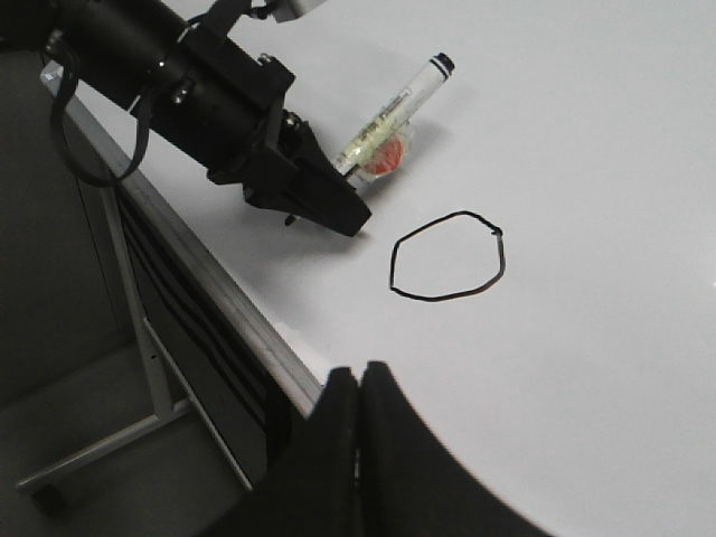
<question>What's the front-to-back distance from the spot at <512, 520> to the marker located at <395, 114>, relative to the camera?
(A) 11 inches
(B) 22 inches
(C) 6 inches</question>
<answer>A</answer>
<question>In this picture, how far from the camera is the spot at <518, 144>?
(A) 22 inches
(B) 8 inches
(C) 14 inches</question>
<answer>C</answer>
<question>Depth to the spot at <561, 125>, please.
(A) 8 inches
(B) 35 inches
(C) 21 inches
(D) 13 inches</question>
<answer>D</answer>
